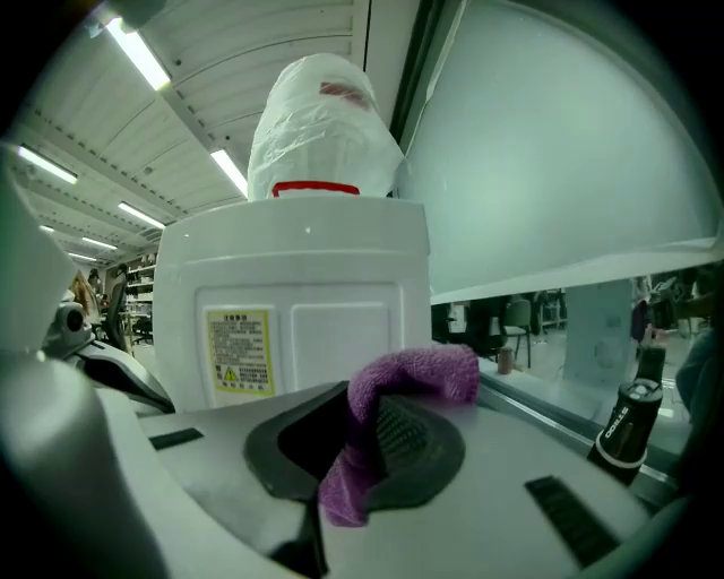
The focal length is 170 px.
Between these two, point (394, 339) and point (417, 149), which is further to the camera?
point (417, 149)

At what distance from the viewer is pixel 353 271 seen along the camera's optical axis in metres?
0.12

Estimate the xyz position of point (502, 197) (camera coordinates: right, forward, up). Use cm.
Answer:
(45.2, 41.7, 31.5)

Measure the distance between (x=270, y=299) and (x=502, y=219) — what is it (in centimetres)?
66.0

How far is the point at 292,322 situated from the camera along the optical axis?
11.9 centimetres

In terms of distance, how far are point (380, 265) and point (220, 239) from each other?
0.14 meters

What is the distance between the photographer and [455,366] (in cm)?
8.3

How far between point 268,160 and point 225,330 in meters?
0.21

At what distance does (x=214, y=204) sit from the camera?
2477 millimetres

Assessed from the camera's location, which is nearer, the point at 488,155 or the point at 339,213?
the point at 339,213

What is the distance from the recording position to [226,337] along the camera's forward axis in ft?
0.37

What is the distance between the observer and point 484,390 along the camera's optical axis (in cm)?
51.8

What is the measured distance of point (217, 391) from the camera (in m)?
0.11

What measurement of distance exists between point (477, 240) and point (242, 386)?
774 millimetres

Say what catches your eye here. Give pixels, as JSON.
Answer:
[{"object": "purple cloth", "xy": [390, 390]}, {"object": "plastic bag", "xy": [321, 123]}]

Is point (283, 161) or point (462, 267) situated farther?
point (462, 267)

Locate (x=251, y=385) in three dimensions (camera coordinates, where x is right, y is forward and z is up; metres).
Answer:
(-0.088, 0.113, -0.072)

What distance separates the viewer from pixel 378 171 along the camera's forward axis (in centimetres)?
19.4
